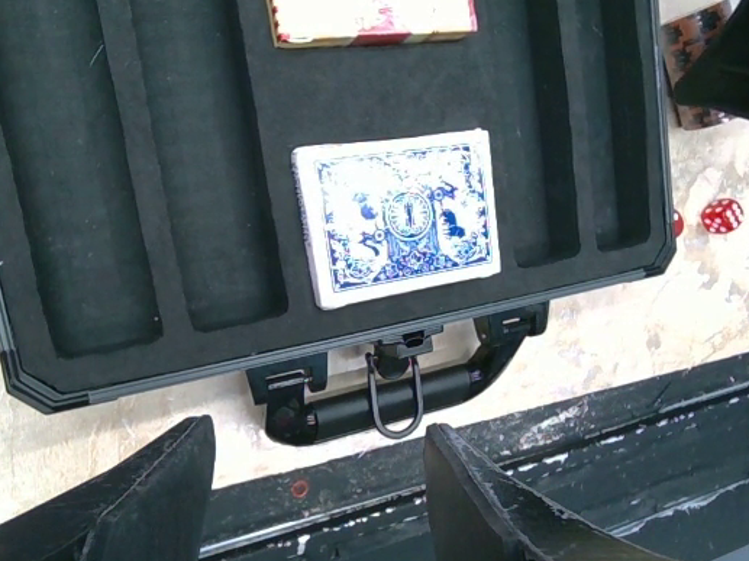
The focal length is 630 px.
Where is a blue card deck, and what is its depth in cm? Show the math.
Pixel: (394, 194)
Opposite edges: (389, 141), (404, 291)
Size in pixels = √((404 − 389)² + (291 − 141)²) = 151 px
True size ≈ 6.5 cm
Depth = focal length × true size ÷ size in pixels = 630 × 6.5 ÷ 151 = 27.1 cm
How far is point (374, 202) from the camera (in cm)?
26.6
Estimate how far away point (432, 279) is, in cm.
28.0
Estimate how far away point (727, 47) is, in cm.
33.4
